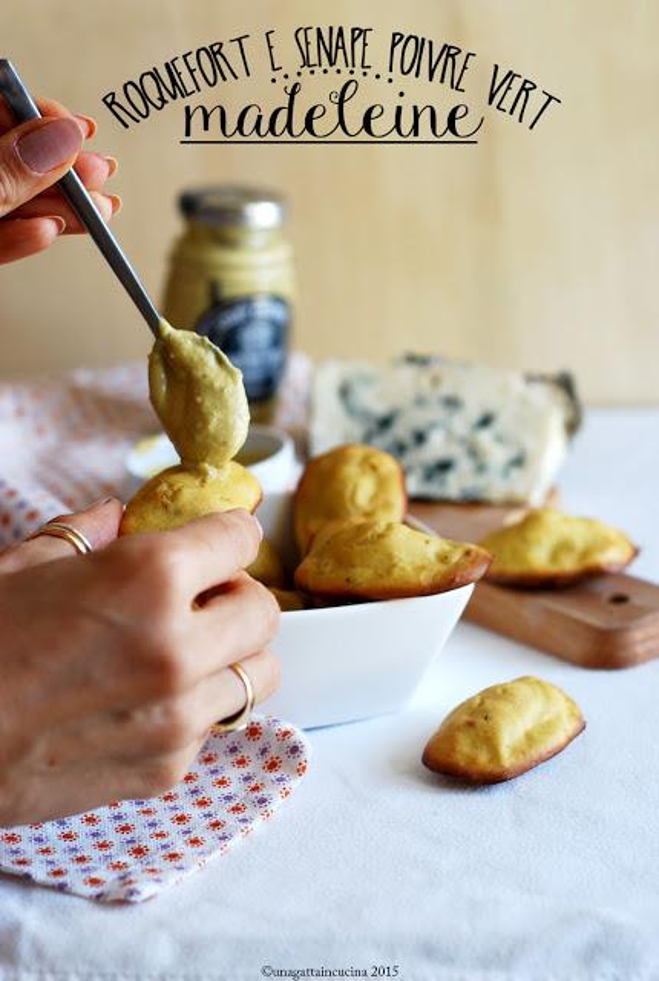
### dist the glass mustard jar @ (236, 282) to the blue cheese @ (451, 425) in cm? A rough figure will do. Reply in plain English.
The real-world distance between the glass mustard jar @ (236, 282) and the blue cheese @ (451, 425) is approximately 14 centimetres.

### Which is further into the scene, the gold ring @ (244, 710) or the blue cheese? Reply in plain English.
In terms of distance to the camera, between the gold ring @ (244, 710) and the blue cheese the larger belongs to the blue cheese.

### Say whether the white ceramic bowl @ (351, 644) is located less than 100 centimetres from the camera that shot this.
Yes.

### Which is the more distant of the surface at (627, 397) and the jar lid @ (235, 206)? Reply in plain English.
Given the surface at (627, 397) and the jar lid @ (235, 206), the farther one from the lens is the surface at (627, 397).

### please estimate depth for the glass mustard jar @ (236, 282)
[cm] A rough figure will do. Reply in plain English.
The distance from the camera to the glass mustard jar @ (236, 282) comes out to 106 centimetres.

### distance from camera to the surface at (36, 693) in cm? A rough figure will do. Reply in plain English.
The camera is separated from the surface at (36, 693) by 65 centimetres.

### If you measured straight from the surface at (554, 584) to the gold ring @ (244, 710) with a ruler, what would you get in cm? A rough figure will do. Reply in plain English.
The real-world distance between the surface at (554, 584) and the gold ring @ (244, 710) is approximately 21 centimetres.

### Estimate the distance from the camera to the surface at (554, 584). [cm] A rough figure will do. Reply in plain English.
The range from the camera to the surface at (554, 584) is 85 centimetres.

